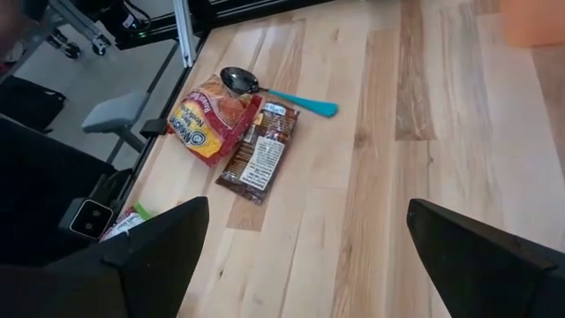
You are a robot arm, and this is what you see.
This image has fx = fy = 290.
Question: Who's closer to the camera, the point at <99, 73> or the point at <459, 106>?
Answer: The point at <459, 106>

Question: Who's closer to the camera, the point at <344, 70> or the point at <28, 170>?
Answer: The point at <344, 70>

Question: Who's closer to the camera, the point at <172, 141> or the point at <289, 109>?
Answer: The point at <289, 109>

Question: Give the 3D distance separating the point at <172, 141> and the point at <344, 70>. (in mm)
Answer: 279 millimetres

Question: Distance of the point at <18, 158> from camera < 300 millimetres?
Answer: No

